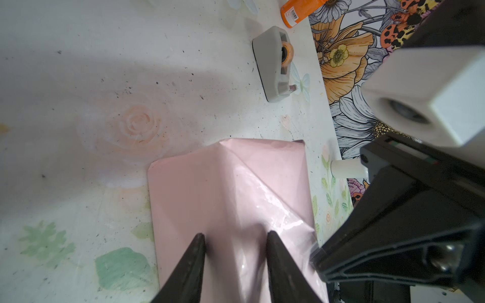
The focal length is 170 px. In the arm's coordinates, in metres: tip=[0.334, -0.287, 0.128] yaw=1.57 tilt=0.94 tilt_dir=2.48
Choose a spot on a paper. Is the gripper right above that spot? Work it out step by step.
Paper: at (199, 196)
Going straight down, the gripper lands at: (235, 244)
Error right in the picture: about -0.016 m
Error up in the picture: about 0.024 m
Picture right, in the arm's axes = (cos(yaw), sin(yaw)) = (cos(1.57), sin(1.57)) = (0.001, 1.000)
Picture up, in the arm's axes = (-sin(yaw), cos(yaw)) = (-1.000, 0.001)
Move = error right * picture right + error up * picture up = -0.016 * (0.001, 1.000) + 0.024 * (-1.000, 0.001) = (-0.024, -0.016) m
New position = tip + move = (0.334, -0.287) + (-0.024, -0.016) = (0.310, -0.303) m
Length of the move = sqrt((-0.024)^2 + (-0.016)^2) = 0.029 m
Lined up (within 0.02 m)? 0.029 >= 0.02, so no
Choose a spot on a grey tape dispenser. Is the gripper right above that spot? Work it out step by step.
Grey tape dispenser: at (273, 66)
Going straight down, the gripper lands at: (235, 244)
Error right in the picture: about 0.162 m
Error up in the picture: about 0.230 m
Picture right, in the arm's axes = (cos(yaw), sin(yaw)) = (cos(1.57), sin(1.57)) = (0.001, 1.000)
Picture up, in the arm's axes = (-sin(yaw), cos(yaw)) = (-1.000, 0.001)
Move = error right * picture right + error up * picture up = 0.162 * (0.001, 1.000) + 0.230 * (-1.000, 0.001) = (-0.230, 0.162) m
New position = tip + move = (0.334, -0.287) + (-0.230, 0.162) = (0.104, -0.125) m
Length of the move = sqrt((-0.230)^2 + 0.162^2) = 0.281 m
Lined up (within 0.02 m)? 0.281 >= 0.02, so no
